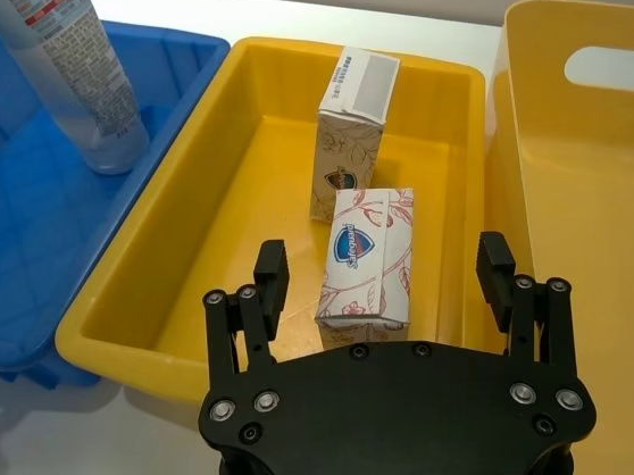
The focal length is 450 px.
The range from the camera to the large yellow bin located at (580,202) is 0.331 m.
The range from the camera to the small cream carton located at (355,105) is 0.225 m.
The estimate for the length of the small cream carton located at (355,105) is 0.113 m.
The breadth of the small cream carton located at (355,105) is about 0.032 m.
